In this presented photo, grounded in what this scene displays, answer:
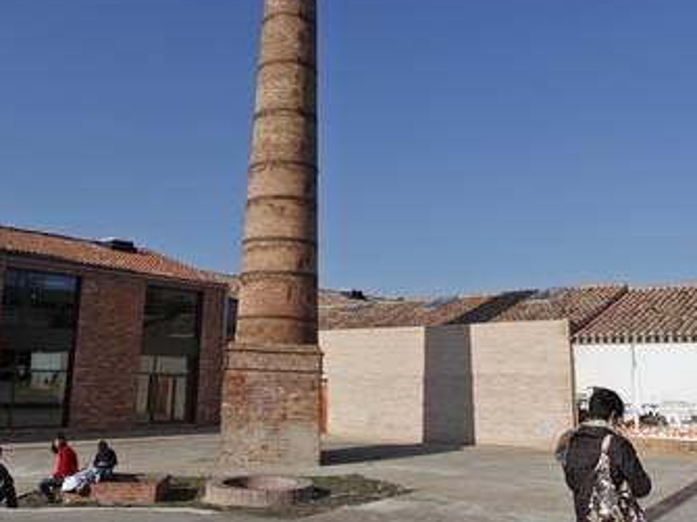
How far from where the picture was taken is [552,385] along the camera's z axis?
2239cm

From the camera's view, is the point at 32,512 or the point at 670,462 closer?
the point at 32,512

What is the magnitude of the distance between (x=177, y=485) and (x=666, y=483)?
880 centimetres

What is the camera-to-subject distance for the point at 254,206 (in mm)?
18042

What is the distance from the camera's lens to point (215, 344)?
99.9 ft

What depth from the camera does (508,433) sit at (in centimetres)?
2295

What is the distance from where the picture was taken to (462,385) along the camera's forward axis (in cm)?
2422

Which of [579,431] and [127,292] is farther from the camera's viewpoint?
[127,292]

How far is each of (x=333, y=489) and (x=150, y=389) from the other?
54.3 feet

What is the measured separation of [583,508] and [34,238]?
2707 cm

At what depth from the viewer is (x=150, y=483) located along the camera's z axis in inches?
456

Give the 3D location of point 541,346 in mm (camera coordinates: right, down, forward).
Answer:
(5746, 2506, 22769)

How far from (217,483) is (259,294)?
21.2 feet

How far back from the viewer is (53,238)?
95.9 feet

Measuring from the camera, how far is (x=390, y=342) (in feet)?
86.8

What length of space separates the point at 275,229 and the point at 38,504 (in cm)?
806

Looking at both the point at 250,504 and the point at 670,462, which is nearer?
the point at 250,504

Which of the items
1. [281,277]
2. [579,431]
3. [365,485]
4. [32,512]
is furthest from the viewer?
[281,277]

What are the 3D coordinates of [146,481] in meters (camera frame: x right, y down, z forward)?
(-3.11, 3.36, 11.71)

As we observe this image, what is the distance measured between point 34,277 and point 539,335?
16.5 metres

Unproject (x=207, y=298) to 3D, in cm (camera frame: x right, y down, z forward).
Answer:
(-577, 149, 3048)

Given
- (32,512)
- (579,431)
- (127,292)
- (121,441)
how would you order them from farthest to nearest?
(127,292), (121,441), (32,512), (579,431)

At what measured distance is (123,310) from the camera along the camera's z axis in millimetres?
27183
